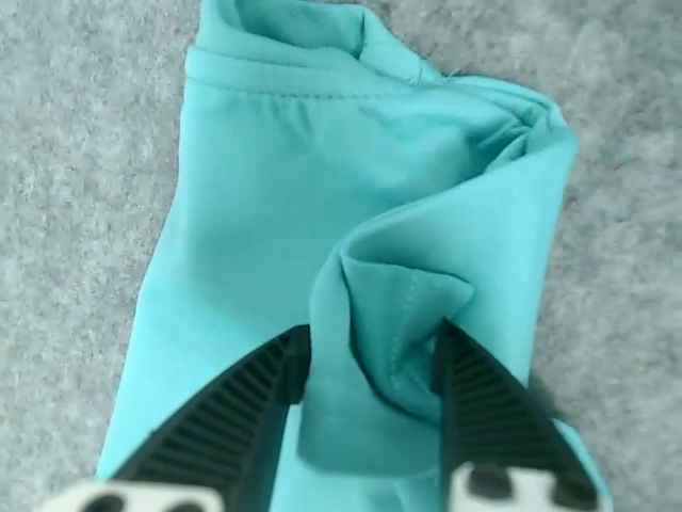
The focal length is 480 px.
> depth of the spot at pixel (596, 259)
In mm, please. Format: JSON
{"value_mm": 136}
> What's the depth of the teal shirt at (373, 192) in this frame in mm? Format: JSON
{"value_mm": 139}
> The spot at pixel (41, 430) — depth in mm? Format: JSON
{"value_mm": 196}
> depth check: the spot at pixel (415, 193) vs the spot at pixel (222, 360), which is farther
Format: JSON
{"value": "spot at pixel (222, 360)"}
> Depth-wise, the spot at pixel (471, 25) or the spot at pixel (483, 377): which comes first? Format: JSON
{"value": "spot at pixel (483, 377)"}
